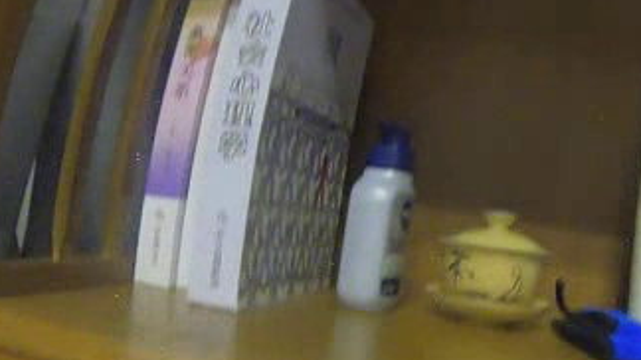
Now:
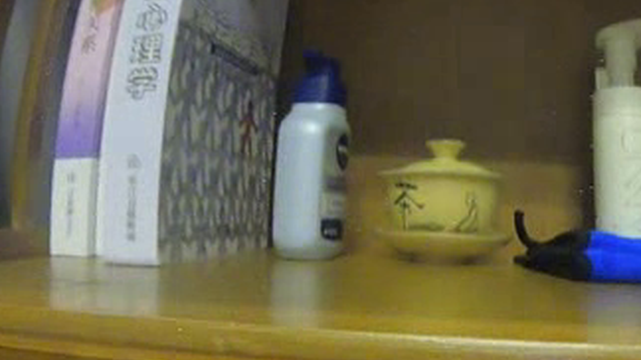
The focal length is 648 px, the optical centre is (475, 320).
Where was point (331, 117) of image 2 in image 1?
[399, 184]
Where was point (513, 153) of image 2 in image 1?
[561, 220]
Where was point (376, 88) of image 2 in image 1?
[442, 142]
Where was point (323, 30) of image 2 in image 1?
[397, 83]
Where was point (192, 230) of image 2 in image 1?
[267, 278]
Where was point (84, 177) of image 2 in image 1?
[171, 216]
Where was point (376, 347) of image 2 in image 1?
out of view
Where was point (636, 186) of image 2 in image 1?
out of view
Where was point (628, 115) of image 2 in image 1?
out of view
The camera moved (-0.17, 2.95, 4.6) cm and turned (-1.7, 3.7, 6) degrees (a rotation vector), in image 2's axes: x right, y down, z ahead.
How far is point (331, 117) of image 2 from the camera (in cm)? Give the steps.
Match in image 1: (399, 184)
Lens distortion: too large to triangulate
Depth ~ 35.1 cm
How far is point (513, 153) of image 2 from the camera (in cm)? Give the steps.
Match in image 1: (561, 220)
Lens distortion: too large to triangulate
Depth ~ 47.6 cm
